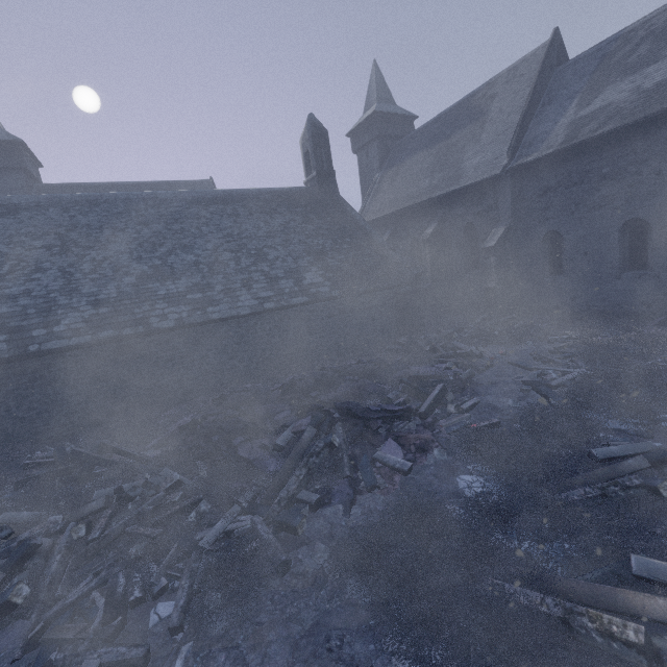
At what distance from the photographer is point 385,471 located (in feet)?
20.6

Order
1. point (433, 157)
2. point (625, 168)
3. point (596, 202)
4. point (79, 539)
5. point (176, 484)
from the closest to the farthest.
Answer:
1. point (79, 539)
2. point (176, 484)
3. point (625, 168)
4. point (596, 202)
5. point (433, 157)

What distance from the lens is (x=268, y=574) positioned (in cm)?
409

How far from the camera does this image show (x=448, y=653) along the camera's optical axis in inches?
121

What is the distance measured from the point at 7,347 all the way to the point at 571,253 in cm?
2047

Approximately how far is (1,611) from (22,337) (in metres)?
8.76

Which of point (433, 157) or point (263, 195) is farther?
point (433, 157)

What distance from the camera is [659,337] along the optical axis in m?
10.1

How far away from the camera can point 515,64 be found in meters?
17.9

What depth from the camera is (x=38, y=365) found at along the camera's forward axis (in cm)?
1012

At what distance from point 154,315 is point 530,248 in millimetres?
16270

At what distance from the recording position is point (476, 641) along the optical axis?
3141 millimetres

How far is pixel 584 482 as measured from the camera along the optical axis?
4.75m

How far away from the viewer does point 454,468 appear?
20.0 ft

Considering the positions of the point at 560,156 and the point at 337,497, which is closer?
the point at 337,497

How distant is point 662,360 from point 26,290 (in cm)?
1945

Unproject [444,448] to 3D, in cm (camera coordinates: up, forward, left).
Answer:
(-232, 672, -224)

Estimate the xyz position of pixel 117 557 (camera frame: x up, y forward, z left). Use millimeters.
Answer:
(-3393, 5062, 3283)

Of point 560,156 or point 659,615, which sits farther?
point 560,156

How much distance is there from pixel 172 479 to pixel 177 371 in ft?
21.0

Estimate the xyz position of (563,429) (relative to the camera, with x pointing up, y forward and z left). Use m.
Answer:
(-1.81, 6.26, -4.31)

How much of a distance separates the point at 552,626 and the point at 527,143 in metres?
17.9

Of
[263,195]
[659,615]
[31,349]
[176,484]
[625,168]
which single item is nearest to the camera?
[659,615]
